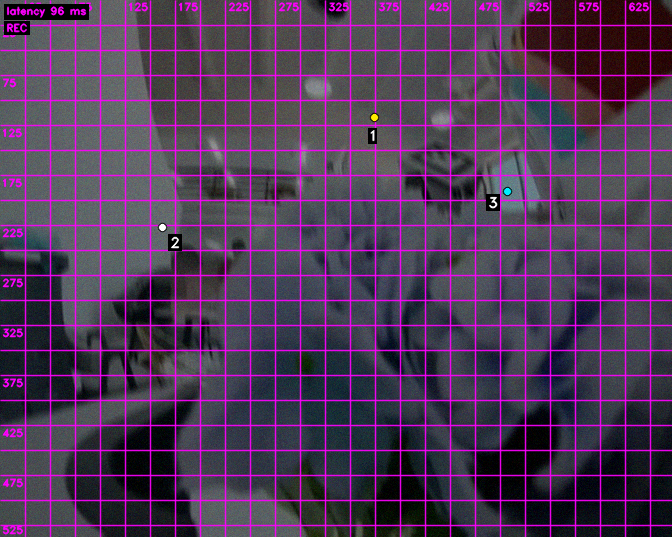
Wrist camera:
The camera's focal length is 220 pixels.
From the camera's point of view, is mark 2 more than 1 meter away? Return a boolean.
true

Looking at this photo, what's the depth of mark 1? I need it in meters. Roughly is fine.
approximately 5.4 meters

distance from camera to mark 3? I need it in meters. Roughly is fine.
approximately 4.8 meters

